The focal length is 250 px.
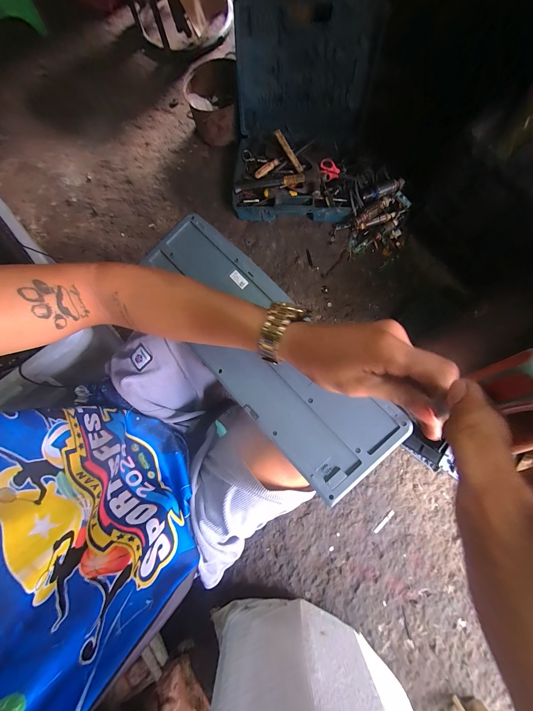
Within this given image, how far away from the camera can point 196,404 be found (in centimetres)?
53.7

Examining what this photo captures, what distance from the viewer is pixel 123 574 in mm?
236

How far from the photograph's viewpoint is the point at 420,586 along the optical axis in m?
0.64

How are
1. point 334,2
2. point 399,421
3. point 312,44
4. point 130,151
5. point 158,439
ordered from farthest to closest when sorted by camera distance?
point 130,151 → point 312,44 → point 334,2 → point 158,439 → point 399,421

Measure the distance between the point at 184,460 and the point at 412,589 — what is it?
707 millimetres

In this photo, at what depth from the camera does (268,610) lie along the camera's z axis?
1.923 feet

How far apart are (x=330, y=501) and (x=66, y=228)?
111.7cm

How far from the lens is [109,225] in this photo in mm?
877

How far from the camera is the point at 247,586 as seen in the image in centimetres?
65.5

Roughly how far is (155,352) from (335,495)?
0.33 meters

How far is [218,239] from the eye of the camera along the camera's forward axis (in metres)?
0.37

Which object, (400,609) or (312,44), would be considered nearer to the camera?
(400,609)

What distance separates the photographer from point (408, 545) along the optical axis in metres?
0.67

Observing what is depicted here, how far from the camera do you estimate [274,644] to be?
0.50m

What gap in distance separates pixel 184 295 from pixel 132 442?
251mm

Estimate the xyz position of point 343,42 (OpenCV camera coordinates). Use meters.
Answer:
(0.216, -0.872, 0.700)

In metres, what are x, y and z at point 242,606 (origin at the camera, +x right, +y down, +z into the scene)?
(-0.058, 0.616, 0.617)

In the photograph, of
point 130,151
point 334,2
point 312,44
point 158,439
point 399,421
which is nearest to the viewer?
point 399,421

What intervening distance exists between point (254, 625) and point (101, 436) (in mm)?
574

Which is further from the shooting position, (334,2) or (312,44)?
(312,44)

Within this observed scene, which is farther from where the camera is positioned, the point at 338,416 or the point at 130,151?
the point at 130,151

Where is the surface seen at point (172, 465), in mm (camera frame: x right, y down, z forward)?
(-147, 172, 392)

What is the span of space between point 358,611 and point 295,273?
952 mm
